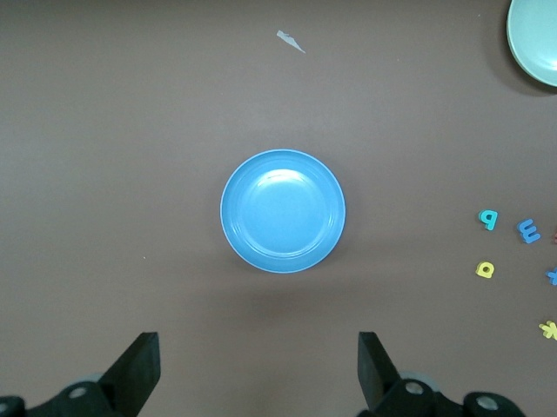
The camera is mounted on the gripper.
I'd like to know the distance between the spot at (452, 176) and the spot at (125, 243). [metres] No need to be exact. The real-world distance between the spot at (452, 176) and the spot at (125, 243) is approximately 0.56 metres.
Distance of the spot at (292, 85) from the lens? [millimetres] Looking through the camera, the spot at (292, 85) is about 541 millimetres away.
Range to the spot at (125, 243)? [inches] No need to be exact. In camera coordinates, the spot at (125, 243) has a depth of 23 inches.
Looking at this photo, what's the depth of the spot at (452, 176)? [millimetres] The spot at (452, 176) appears at a camera distance of 546 millimetres.
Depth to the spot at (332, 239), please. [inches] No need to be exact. From the viewpoint of this photo, the spot at (332, 239) is 21 inches away.
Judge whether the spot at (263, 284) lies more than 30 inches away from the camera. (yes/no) No
